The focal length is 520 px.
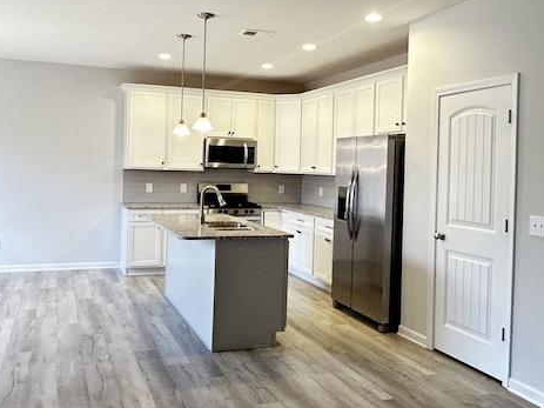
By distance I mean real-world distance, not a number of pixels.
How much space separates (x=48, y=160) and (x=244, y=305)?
3748mm

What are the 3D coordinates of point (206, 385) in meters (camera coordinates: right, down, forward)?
(-0.43, 1.16, 3.39)

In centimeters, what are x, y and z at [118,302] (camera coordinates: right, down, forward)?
(-155, 99, 520)

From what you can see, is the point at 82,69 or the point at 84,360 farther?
the point at 82,69

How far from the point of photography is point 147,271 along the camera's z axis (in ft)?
21.4

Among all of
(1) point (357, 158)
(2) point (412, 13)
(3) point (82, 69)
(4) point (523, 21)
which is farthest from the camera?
(3) point (82, 69)

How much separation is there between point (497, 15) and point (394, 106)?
5.09 ft

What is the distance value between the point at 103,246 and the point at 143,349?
3.16 m

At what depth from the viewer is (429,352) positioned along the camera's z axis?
4160 millimetres

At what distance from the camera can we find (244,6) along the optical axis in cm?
401

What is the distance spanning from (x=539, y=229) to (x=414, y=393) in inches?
50.7

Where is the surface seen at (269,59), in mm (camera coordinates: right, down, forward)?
(-29, -1710, 6029)

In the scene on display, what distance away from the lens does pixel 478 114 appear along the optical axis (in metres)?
3.72

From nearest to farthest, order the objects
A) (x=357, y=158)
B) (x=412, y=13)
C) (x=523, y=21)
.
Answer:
(x=523, y=21), (x=412, y=13), (x=357, y=158)

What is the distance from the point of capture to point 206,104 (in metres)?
6.82

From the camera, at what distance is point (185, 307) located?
186 inches

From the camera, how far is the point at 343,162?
5094mm

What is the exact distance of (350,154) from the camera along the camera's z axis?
4.98 m

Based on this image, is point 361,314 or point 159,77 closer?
point 361,314

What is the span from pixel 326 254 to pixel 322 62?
2.29 metres

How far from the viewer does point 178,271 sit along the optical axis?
4981 millimetres

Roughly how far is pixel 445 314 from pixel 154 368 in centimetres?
220
